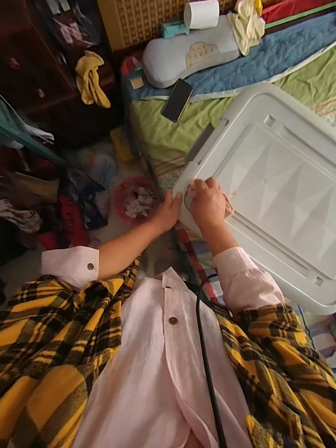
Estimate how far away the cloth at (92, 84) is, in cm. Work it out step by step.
Edges: (89, 50), (98, 105)
Actual size across the line of sight ≈ 23.9 cm
Size in the image = sqrt((98 - 89)^2 + (105 - 50)^2) = 56 px
Focal length ≈ 180 px
Depth = focal length * actual size / size in the image = 180 * 23.9 / 56 = 76.8 cm
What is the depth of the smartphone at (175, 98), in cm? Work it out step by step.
Edges: (187, 82), (168, 119)
Actual size across the line of sight ≈ 18.3 cm
Size in the image = sqrt((187 - 168)^2 + (119 - 82)^2) = 42 px
Depth = focal length * actual size / size in the image = 180 * 18.3 / 42 = 78.4 cm
